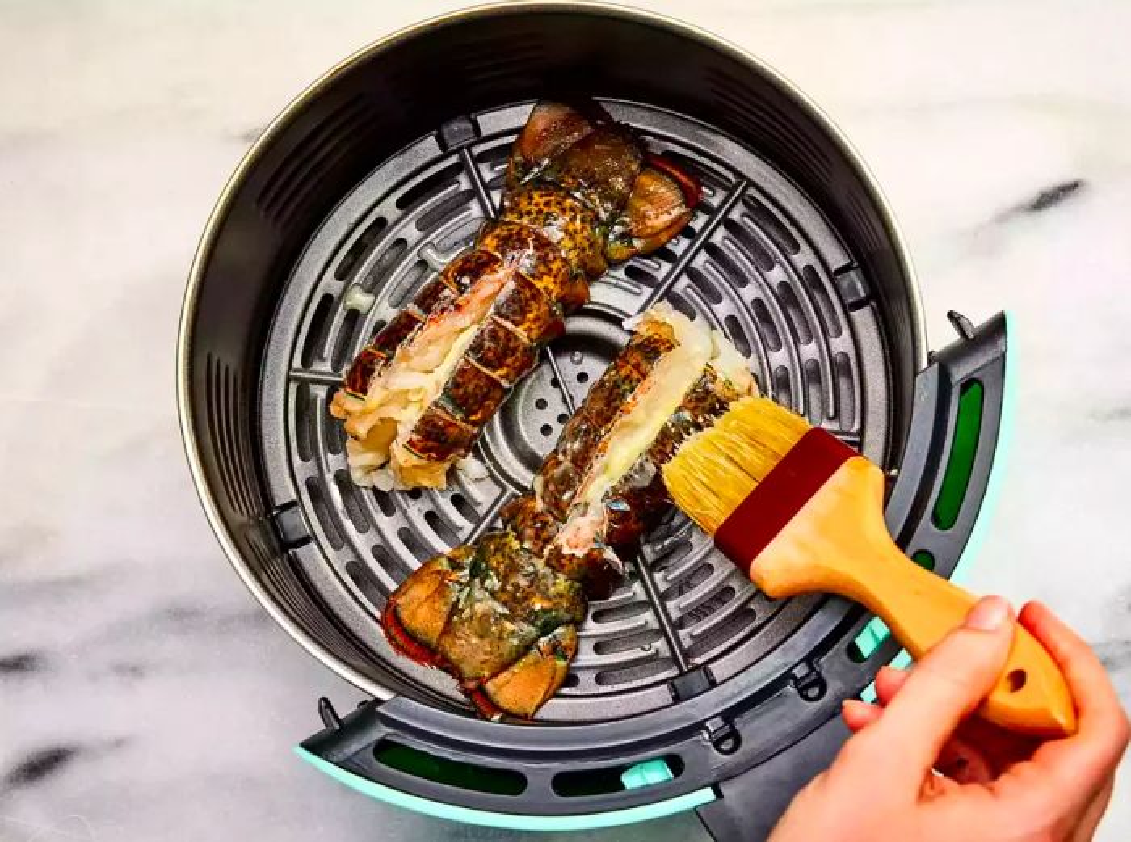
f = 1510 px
Relative to the camera, the basting brush sits at a depth of 54.2 cm.
The natural bristle brush head appears at a camera distance of 59.1 cm.
Along its longest axis, the wooden brush handle at [902, 593] measures 12.2 cm.
Measured across, the basting brush comes to 5.6 cm.
